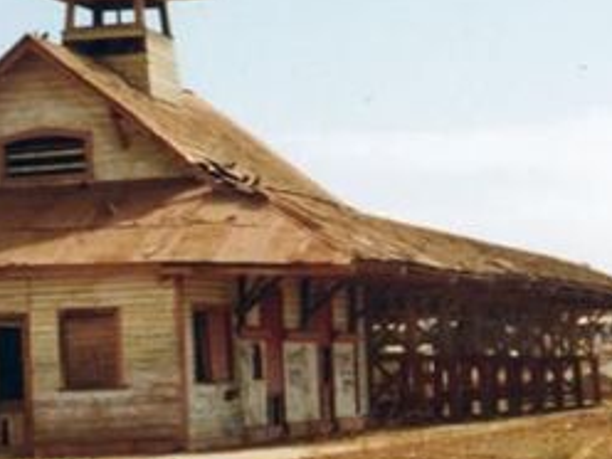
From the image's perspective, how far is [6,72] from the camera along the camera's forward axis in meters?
32.3

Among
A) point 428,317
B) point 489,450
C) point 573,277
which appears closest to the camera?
point 489,450

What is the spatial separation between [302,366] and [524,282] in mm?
7202

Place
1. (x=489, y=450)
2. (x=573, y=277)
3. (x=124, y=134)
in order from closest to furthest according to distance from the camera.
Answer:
1. (x=489, y=450)
2. (x=124, y=134)
3. (x=573, y=277)

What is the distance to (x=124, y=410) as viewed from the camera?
2823 centimetres

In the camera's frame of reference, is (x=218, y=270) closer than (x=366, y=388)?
Yes

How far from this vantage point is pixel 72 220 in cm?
3003

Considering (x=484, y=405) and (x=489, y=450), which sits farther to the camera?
(x=484, y=405)

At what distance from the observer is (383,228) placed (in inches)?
1435

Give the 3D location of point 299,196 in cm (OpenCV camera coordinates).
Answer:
(-12, -63, 3640)

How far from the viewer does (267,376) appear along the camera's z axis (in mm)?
30901

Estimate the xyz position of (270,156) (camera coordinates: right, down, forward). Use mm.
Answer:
(-744, -1513, 40027)

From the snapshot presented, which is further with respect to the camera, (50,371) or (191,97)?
(191,97)

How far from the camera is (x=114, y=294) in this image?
2841 cm

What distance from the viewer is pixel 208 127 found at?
3678 cm

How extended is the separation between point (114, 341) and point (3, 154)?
5.24m

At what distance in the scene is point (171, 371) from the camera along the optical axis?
91.9 ft

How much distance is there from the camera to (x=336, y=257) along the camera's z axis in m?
27.3

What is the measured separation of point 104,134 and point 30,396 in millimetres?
5153

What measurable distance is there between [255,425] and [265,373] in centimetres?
100

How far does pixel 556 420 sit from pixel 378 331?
418cm

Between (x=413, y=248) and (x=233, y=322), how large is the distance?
565 centimetres

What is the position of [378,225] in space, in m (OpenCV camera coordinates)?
(1.39, -0.07, 36.68)
